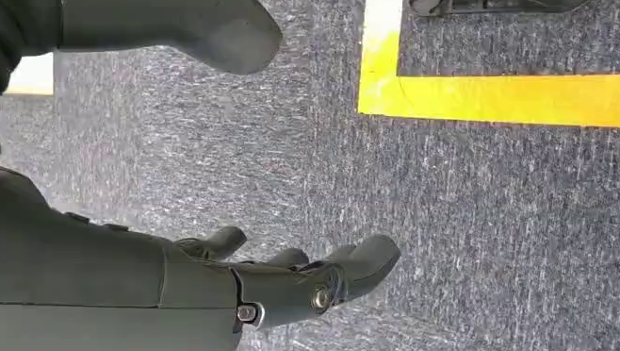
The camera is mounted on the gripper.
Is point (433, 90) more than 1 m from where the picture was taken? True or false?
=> false
